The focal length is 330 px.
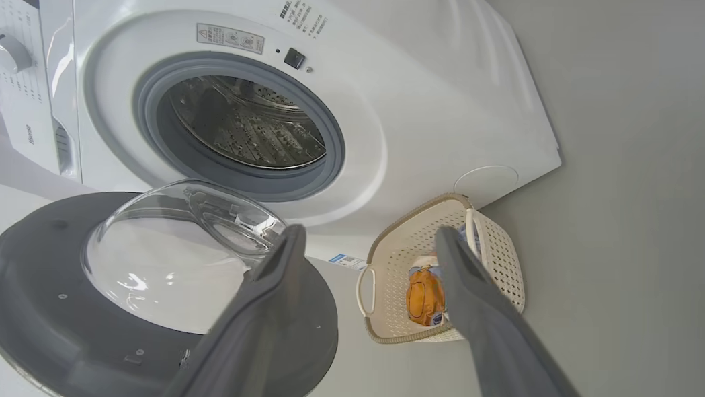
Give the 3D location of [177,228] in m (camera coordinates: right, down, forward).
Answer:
(-0.234, 0.040, 0.445)

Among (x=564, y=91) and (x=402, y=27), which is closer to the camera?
(x=402, y=27)

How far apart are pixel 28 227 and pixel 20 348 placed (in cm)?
15.4

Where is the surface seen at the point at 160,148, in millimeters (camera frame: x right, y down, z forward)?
(-340, -88, 591)

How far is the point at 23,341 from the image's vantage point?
0.309 metres

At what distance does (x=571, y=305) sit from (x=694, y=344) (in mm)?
146

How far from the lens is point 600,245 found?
18.50 inches

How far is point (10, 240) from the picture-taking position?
1.207 ft

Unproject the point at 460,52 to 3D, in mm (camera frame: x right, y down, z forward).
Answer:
(162, -219, 498)

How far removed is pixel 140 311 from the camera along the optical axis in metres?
0.371

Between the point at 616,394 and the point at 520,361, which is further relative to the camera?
the point at 616,394

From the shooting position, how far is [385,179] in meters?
0.597

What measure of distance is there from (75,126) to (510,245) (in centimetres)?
76.2

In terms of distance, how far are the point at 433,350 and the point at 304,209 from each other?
406 mm

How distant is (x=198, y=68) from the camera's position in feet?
1.491

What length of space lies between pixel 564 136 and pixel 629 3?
26.2 centimetres

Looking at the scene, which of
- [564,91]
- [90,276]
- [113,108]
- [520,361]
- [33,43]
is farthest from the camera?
[564,91]

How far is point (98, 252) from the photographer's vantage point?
0.399m

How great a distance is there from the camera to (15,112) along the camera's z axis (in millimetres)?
543

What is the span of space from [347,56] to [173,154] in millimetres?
388

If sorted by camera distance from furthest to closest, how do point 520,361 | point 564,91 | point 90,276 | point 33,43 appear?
point 564,91, point 33,43, point 90,276, point 520,361

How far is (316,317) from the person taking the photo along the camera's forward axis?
47.8cm
